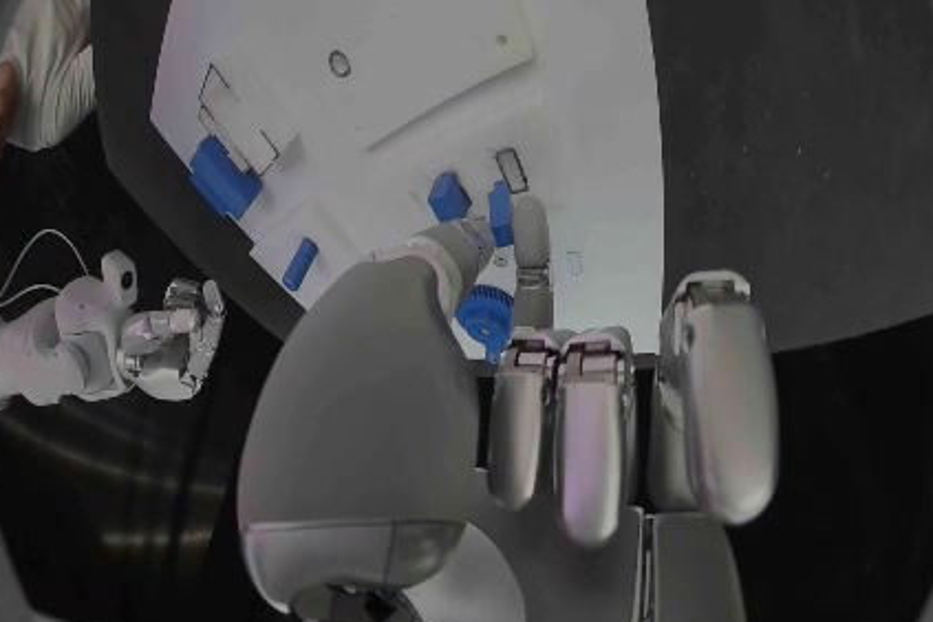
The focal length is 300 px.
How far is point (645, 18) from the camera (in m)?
0.087
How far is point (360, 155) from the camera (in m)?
0.170
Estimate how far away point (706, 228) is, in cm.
14.9
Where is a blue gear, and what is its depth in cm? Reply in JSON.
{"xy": [484, 316], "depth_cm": 23.3}
